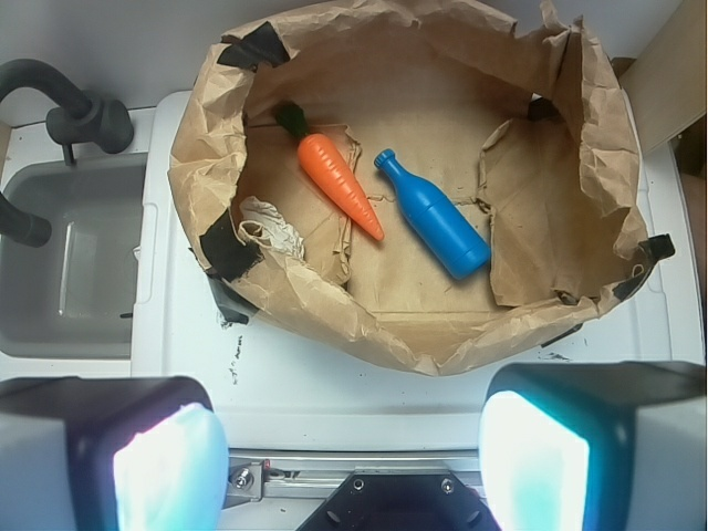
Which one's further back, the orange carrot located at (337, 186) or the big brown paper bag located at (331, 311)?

orange carrot

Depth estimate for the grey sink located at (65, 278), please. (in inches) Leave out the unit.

13.2

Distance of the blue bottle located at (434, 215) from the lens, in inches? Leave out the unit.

10.1

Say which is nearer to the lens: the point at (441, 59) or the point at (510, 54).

point at (510, 54)

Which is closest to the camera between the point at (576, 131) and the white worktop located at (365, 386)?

point at (576, 131)

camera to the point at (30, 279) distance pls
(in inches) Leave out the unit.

12.8

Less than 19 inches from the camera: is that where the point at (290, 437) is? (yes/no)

yes

